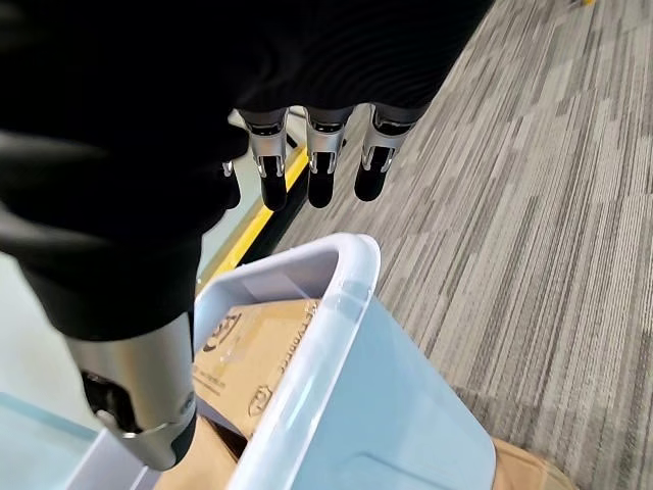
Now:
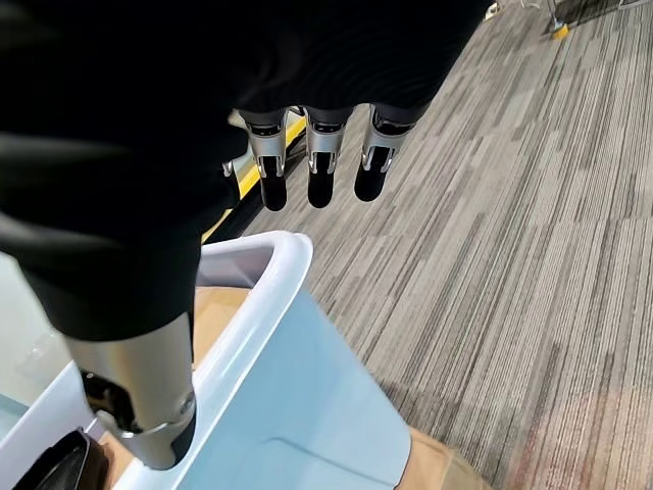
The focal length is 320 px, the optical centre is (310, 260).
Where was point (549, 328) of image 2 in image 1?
[635, 314]
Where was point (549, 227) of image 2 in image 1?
[617, 202]
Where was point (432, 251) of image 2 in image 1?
[482, 243]
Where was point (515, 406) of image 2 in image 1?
[606, 406]
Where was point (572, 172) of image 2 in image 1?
[634, 140]
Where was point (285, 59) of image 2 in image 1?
on the gripper
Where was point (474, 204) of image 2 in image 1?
[524, 188]
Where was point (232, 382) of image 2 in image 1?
[314, 404]
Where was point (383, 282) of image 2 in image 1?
[431, 281]
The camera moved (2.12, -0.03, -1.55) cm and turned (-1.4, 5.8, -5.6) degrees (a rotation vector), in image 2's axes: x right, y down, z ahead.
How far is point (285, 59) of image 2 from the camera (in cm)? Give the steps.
Match in image 1: it moves with the camera, so can't triangulate
Estimated depth ≈ 5.8 cm
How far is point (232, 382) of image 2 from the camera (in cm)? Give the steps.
Match in image 1: (314, 404)
Lens distortion: small
Corrected for the turn = (314, 404) rotated by (1.4, -5.8, 5.6) degrees = (268, 394)
Parallax in x = 268 − 232 = 36 px
Pixels from centre = 268 − 310 = -42 px
Depth = (focal length × move right − pixels from centre × move ahead) / parallax = (320 × 2.12 − (-42) × (-1.55)) / 36 = (678.4 − 65.1) / 36 = 613.3 / 36 = 17.0 cm
